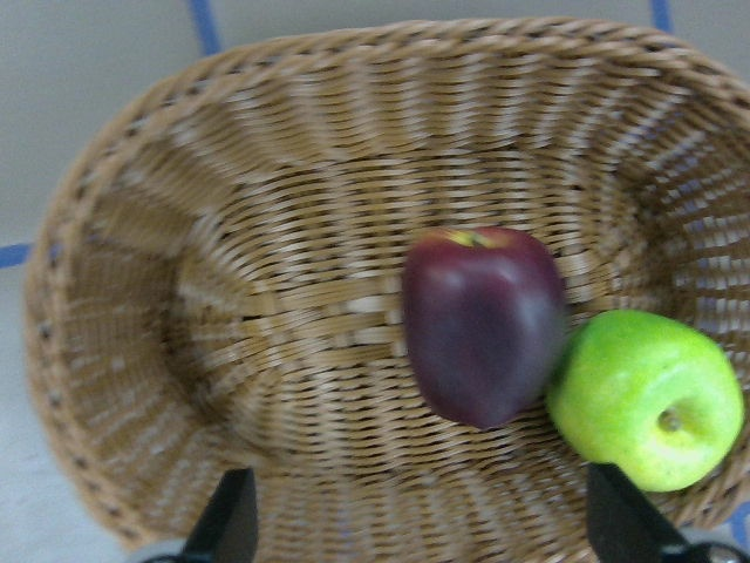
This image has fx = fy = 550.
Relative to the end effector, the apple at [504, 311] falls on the right.
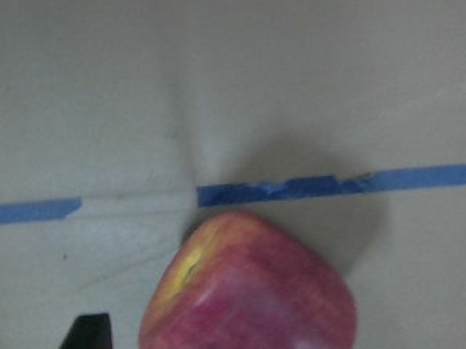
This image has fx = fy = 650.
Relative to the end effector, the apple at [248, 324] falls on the left.
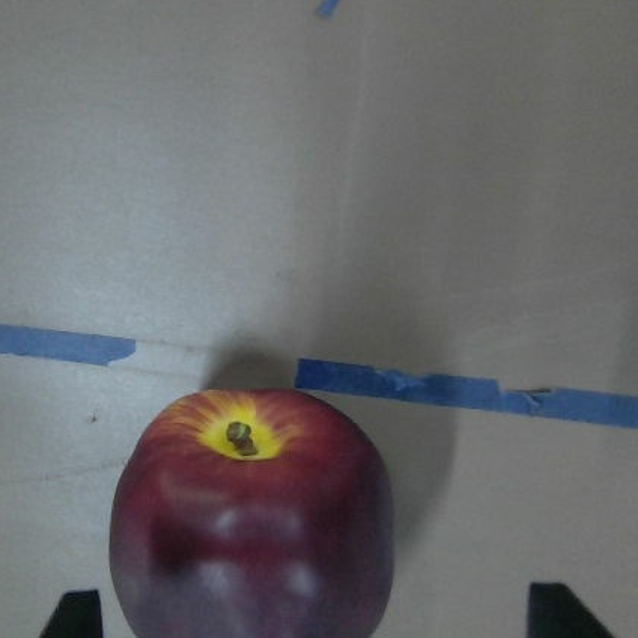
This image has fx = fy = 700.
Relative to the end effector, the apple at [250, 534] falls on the left.
